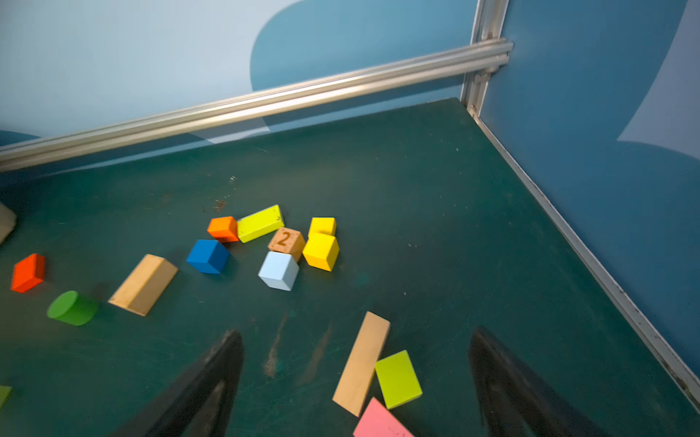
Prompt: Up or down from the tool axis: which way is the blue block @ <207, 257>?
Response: down

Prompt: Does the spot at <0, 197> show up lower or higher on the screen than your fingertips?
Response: higher

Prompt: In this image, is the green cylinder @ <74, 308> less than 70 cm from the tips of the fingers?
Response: yes

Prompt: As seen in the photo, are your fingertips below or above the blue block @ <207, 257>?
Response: below

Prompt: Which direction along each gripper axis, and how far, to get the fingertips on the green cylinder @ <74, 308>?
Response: left 12.8 in, down 5.5 in and forward 5.6 in

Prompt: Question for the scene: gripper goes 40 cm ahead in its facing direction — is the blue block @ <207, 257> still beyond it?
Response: no

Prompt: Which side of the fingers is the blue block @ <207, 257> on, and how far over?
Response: left 6.9 in

